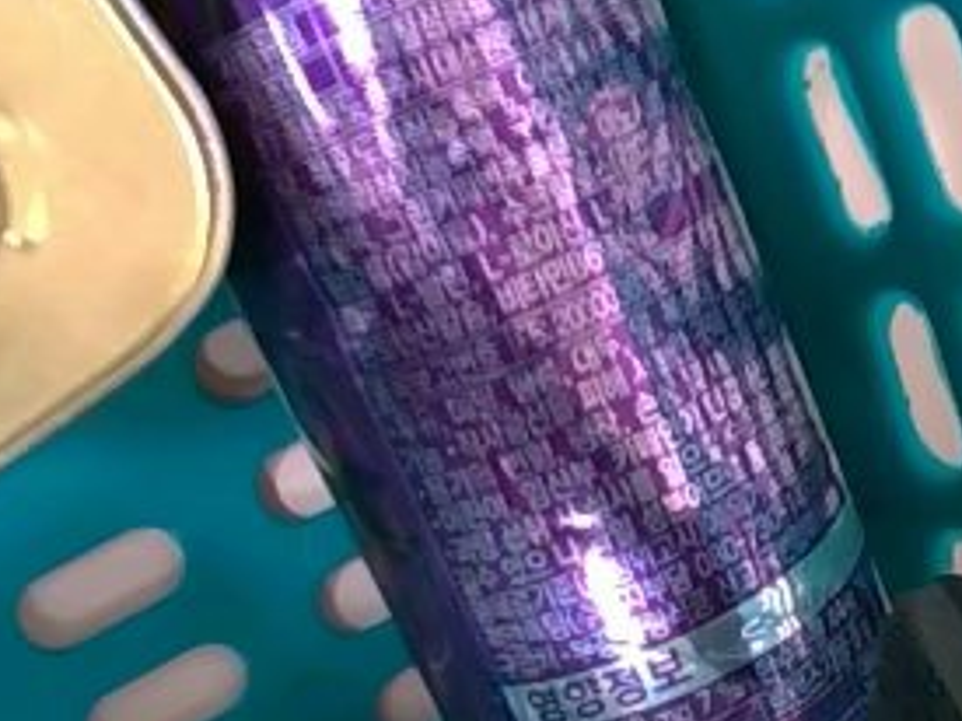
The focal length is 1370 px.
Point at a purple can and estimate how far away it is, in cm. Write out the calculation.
Location: (494, 274)
Opposite edges: (249, 321), (696, 104)
Size in pixels = sqrt((696 - 249)**2 + (321 - 104)**2) = 497 px
Actual size ~ 5.2 cm
Distance from the camera = focal length * actual size / size in pixels = 1370 * 5.2 / 497 = 14.3 cm
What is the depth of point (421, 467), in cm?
14.2
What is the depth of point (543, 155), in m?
0.132
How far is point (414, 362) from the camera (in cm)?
13.7
